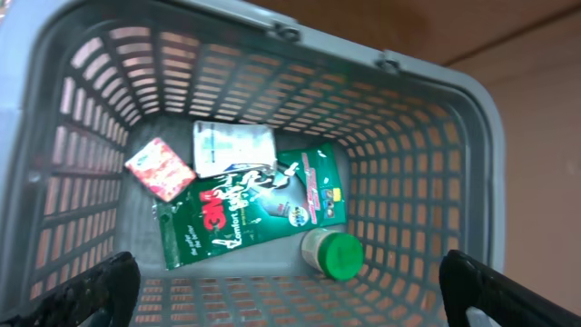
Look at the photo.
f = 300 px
**Question:** If the long green packet located at (237, 210) drifted to the right in the image and the round green lid didn't move, would the two get closer horizontally?
**Answer:** Yes.

**Question:** Going sideways from the right border of the picture to the round green lid, would the path cross the long green packet located at (237, 210)'s horizontal position?
**Answer:** No.

**Question:** If this photo were printed on thin paper, held up to a light and viewed from the back, on which side would the basket located at (122, 69) be: right or left?
**Answer:** Right.

**Question:** Is it false that the basket located at (122, 69) sits left of the photo's centre?
**Answer:** No.

